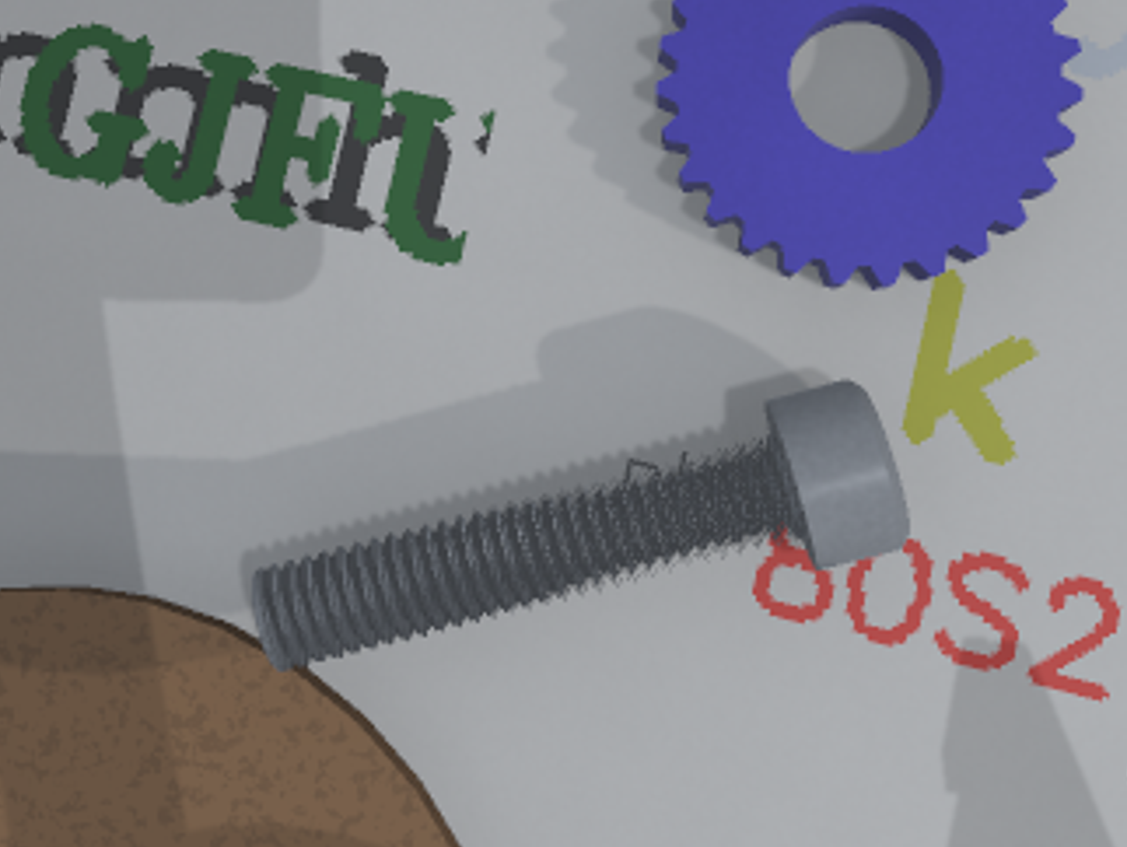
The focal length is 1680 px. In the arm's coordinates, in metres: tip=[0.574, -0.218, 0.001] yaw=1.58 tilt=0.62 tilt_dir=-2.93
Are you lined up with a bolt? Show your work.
Bolt: at (533, 554)
Spot straight below the gripper: (550, 679)
Gap right in the image: about -0.001 m
Gap up in the image: about 0.013 m
Image right, in the arm's axes = (cos(yaw), sin(yaw)) = (cos(1.58), sin(1.58)) = (-0.009, 1.000)
Image up, in the arm's axes = (-sin(yaw), cos(yaw)) = (-1.000, -0.009)
Move = gap right * image right + gap up * image up = -0.001 * (-0.009, 1.000) + 0.013 * (-1.000, -0.009) = (-0.013, -0.001) m
New position = tip + move = (0.574, -0.218) + (-0.013, -0.001) = (0.561, -0.219) m
Distance to move = sqrt((-0.013)^2 + (-0.001)^2) = 0.013 m
Lined up (within 0.02 m)? 0.013 < 0.02, so yes
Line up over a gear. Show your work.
Gear: at (957, 40)
Spot straight below the gripper: (550, 679)
Gap right in the image: about 0.038 m
Gap up in the image: about 0.060 m
Image right, in the arm's axes = (cos(yaw), sin(yaw)) = (cos(1.58), sin(1.58)) = (-0.009, 1.000)
Image up, in the arm's axes = (-sin(yaw), cos(yaw)) = (-1.000, -0.009)
Move = gap right * image right + gap up * image up = 0.038 * (-0.009, 1.000) + 0.060 * (-1.000, -0.009) = (-0.060, 0.037) m
New position = tip + move = (0.574, -0.218) + (-0.060, 0.037) = (0.514, -0.181) m
Distance to move = sqrt((-0.060)^2 + 0.037^2) = 0.070 m
Already lined up (within 0.02 m)? 0.070 >= 0.02, so no
